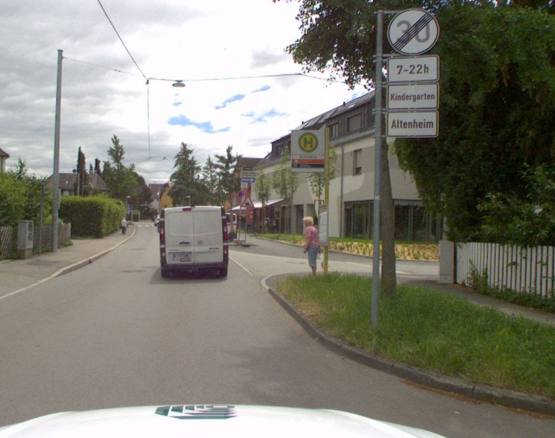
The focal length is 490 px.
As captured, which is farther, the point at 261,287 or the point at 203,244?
the point at 203,244

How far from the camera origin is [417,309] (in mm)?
6830

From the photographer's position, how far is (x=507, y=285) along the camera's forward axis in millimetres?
10718

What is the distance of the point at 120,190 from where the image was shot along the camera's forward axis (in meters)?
70.6

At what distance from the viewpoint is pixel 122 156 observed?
72696 mm

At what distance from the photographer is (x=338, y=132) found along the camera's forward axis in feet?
131

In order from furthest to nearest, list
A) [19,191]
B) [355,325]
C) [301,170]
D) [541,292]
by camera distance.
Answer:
1. [19,191]
2. [301,170]
3. [541,292]
4. [355,325]

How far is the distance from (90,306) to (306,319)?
405 cm

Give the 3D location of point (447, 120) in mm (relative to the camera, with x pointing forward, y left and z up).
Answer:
(13262, -4064, 2426)

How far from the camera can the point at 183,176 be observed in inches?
2667

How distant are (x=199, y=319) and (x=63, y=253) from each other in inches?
558

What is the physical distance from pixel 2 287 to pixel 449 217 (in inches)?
437

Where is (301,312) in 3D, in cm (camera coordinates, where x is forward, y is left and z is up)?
(761, -28, -141)

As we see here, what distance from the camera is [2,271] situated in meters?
12.4

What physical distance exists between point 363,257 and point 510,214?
615 inches

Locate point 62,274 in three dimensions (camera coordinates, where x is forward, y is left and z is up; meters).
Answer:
(13.59, 6.48, -1.64)

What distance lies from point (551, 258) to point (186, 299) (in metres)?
6.49

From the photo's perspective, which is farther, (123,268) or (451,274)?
(123,268)

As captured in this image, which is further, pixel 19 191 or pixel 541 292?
pixel 19 191

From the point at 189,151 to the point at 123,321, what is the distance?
231ft

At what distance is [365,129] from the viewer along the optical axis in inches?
1389

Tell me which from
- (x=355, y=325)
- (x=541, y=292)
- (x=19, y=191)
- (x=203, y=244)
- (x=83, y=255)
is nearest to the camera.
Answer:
(x=355, y=325)

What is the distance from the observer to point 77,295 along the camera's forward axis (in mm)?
9875
